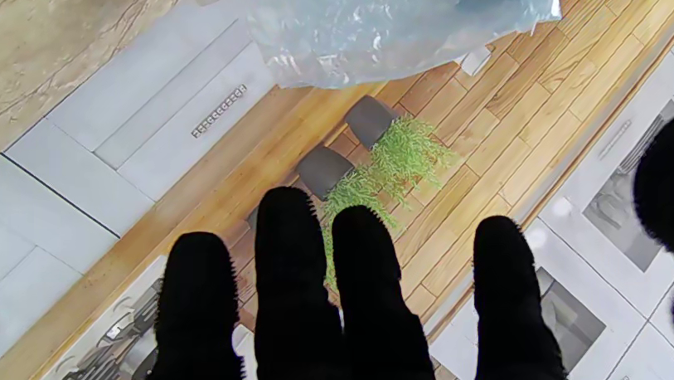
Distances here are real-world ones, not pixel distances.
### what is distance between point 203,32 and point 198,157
135 mm.

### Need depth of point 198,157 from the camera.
530 mm.

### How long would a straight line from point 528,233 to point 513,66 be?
215 mm.

